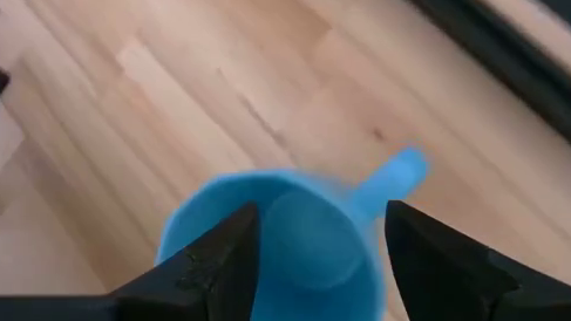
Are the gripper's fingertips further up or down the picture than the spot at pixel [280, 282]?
up
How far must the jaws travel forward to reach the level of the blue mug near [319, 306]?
about 3.0 inches
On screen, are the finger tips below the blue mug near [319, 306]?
no
